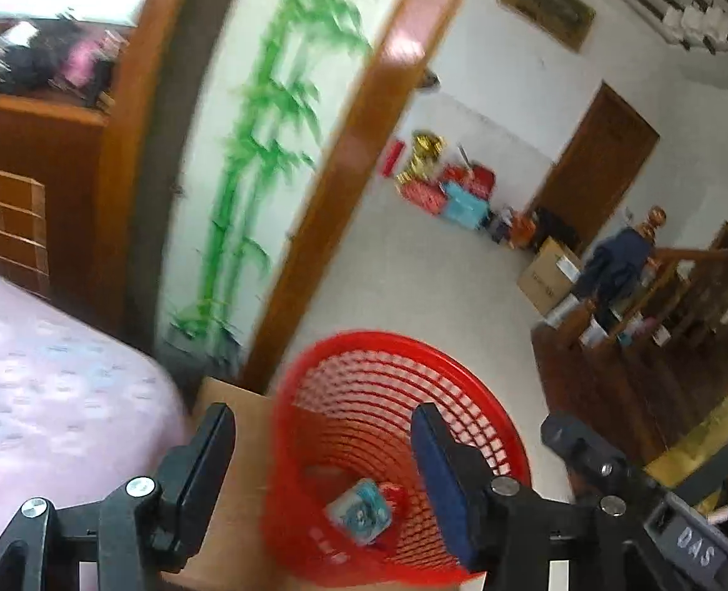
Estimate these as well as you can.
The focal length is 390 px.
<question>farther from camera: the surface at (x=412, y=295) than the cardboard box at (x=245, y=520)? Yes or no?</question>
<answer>Yes</answer>
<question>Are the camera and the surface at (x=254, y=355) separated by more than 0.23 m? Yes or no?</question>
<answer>Yes</answer>
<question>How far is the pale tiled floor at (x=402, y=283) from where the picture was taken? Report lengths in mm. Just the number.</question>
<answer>2220</answer>
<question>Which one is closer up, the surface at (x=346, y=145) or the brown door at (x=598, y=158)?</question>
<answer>surface at (x=346, y=145)</answer>
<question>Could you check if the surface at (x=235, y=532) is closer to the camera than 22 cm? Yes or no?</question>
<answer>No</answer>
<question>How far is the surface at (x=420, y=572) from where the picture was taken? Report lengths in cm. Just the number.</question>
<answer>17.1</answer>
